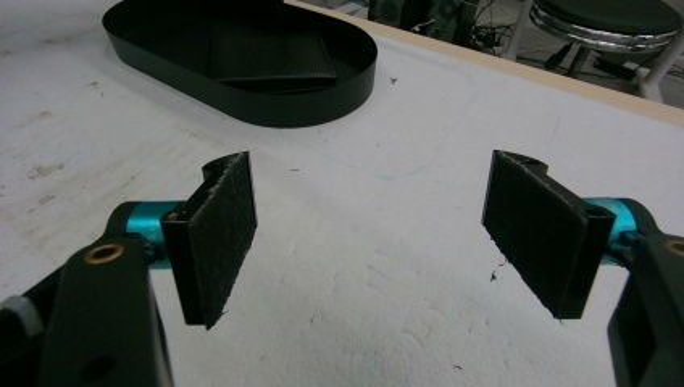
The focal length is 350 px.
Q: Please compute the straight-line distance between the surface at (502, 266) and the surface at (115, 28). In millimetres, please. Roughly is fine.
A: Roughly 426 mm in a straight line.
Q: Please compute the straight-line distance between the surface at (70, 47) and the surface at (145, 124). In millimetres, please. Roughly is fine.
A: Roughly 188 mm in a straight line.
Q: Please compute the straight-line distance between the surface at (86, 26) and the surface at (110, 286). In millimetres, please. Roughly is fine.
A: Roughly 478 mm in a straight line.
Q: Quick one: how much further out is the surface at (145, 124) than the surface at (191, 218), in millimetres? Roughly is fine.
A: Close to 204 mm.
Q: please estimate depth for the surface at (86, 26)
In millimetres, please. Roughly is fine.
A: It's roughly 405 mm from the lens.
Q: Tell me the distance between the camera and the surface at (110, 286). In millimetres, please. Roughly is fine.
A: It's roughly 60 mm from the lens.
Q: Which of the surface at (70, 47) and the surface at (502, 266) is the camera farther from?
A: The surface at (70, 47), I'd say.
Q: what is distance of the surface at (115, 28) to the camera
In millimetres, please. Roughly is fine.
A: The depth is 365 mm.
